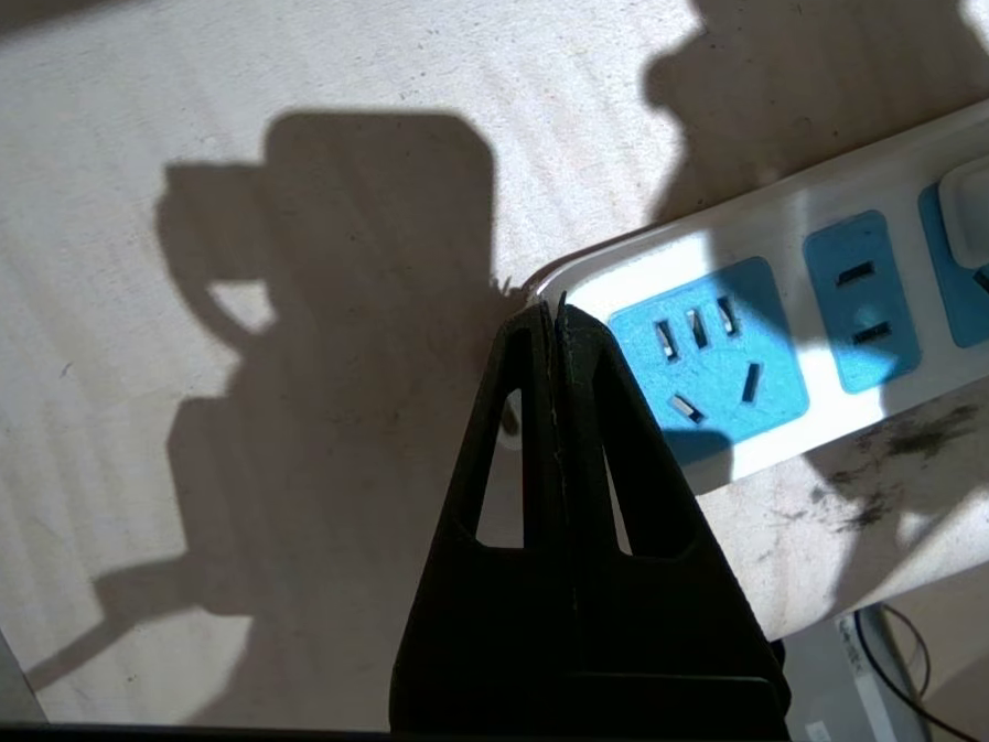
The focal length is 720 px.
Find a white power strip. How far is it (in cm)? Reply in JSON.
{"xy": [877, 178], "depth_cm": 14.8}
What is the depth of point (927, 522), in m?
0.19
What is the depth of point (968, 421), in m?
0.18
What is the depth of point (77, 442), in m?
0.16
